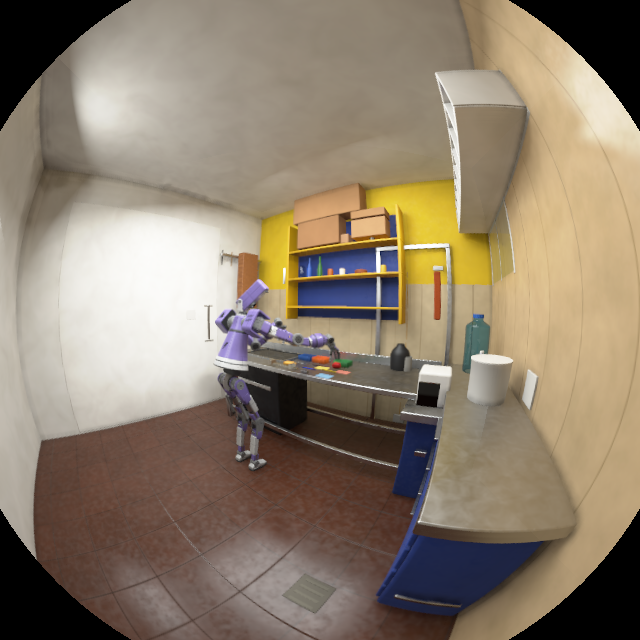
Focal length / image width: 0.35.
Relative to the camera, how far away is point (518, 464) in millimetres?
420

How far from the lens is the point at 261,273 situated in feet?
12.07

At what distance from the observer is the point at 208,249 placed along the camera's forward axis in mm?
2837

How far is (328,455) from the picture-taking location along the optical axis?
1.89 metres

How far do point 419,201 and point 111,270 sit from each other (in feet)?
12.09

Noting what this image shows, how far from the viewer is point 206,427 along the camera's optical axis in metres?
2.21

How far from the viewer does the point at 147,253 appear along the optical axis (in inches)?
81.81

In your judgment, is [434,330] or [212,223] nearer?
[434,330]

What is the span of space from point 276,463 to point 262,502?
1.679 ft

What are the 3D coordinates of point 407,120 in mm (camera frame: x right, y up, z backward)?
(725, 1652, -1229)

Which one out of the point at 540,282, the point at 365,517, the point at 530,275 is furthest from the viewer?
the point at 365,517

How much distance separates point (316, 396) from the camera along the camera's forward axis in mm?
3150

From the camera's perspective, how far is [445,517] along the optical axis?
1.088ft

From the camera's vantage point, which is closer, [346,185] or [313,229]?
[346,185]

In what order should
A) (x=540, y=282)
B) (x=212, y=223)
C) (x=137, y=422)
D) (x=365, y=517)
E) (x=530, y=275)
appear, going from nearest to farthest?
(x=540, y=282) < (x=530, y=275) < (x=365, y=517) < (x=137, y=422) < (x=212, y=223)

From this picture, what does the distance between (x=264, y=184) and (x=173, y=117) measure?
1.52 meters

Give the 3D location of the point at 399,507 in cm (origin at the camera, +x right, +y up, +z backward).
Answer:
(57.4, -135.5, -114.5)

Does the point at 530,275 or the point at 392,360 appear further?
the point at 392,360

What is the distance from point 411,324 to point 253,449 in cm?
206.1

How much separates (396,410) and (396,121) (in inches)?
120.18

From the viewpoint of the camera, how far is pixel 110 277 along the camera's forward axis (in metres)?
1.70

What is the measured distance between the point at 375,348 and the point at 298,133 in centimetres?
244.1

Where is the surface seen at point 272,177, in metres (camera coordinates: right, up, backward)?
(-0.574, 1.723, -2.288)
